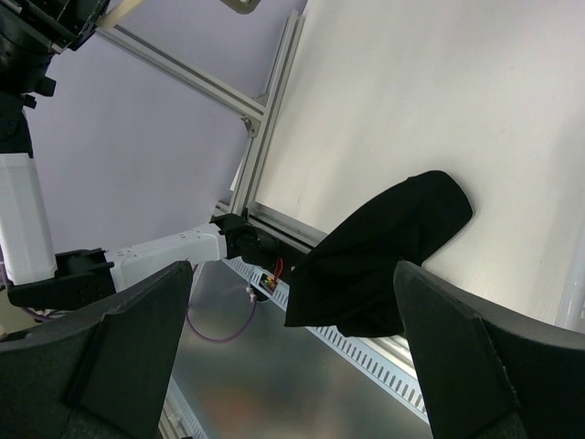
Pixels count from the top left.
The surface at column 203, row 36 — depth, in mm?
829 mm from the camera.
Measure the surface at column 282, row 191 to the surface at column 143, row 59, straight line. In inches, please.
About 15.2 in, straight-line.
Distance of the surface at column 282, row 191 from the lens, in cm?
The camera is 81.0 cm from the surface at column 282, row 191.
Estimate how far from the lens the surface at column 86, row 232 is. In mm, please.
Its depth is about 806 mm.
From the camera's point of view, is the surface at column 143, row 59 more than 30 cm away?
Yes.
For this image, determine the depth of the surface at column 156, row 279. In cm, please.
Around 12.0 cm.
